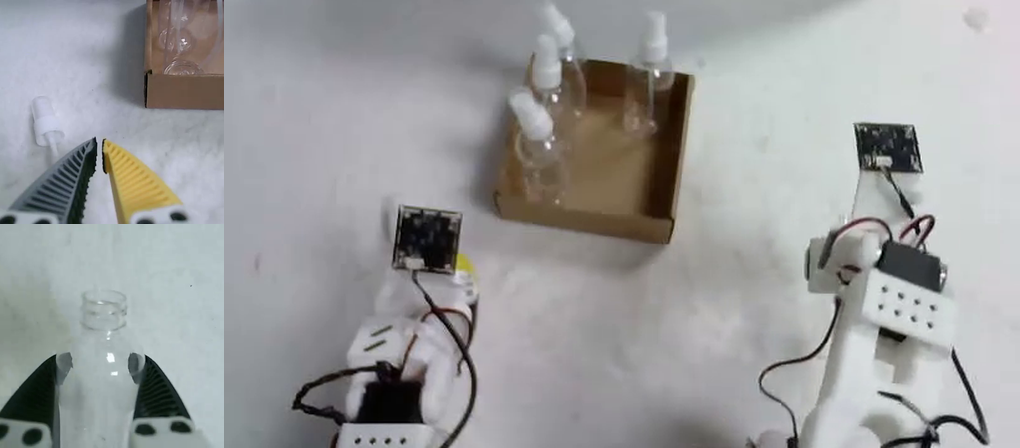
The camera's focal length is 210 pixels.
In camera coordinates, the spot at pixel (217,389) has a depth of 20.1 cm.
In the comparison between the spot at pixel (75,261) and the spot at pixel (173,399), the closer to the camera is the spot at pixel (173,399).
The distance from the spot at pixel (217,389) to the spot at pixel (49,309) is 17.1 cm.
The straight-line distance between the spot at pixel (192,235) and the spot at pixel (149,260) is 4.3 cm.
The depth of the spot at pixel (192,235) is 18.6 cm.
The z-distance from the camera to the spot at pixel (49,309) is 17.9 cm.
